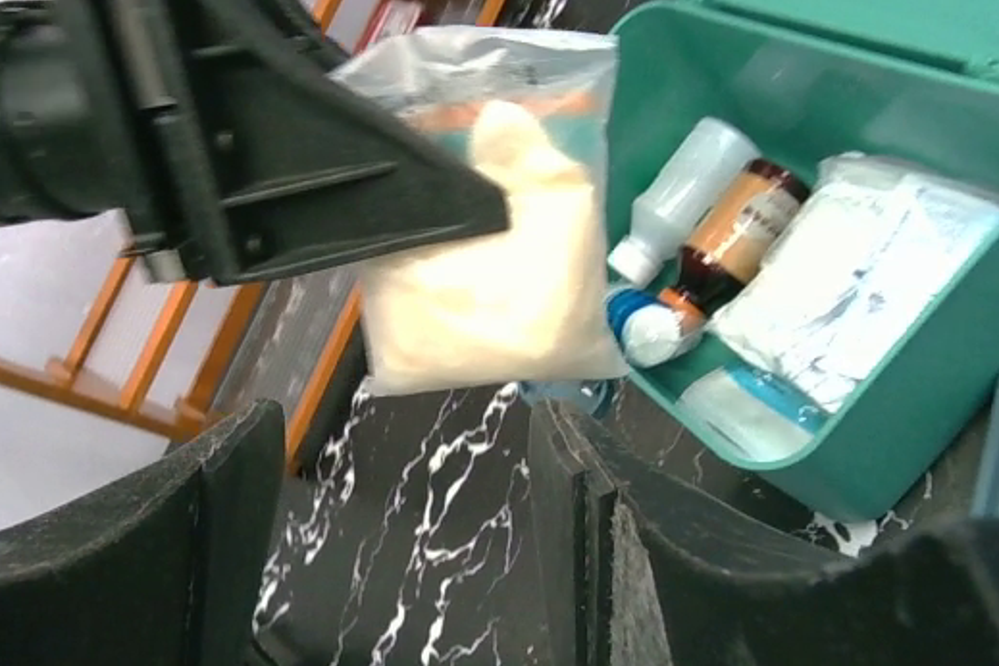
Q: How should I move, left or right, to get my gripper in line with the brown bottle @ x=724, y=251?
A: Right
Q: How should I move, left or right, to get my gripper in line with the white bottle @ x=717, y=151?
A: Right
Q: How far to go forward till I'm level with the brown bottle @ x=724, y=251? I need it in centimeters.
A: Approximately 19.2 cm
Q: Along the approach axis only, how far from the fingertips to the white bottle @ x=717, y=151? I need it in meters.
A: Approximately 0.254 m
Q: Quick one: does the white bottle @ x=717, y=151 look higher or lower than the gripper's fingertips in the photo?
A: Higher
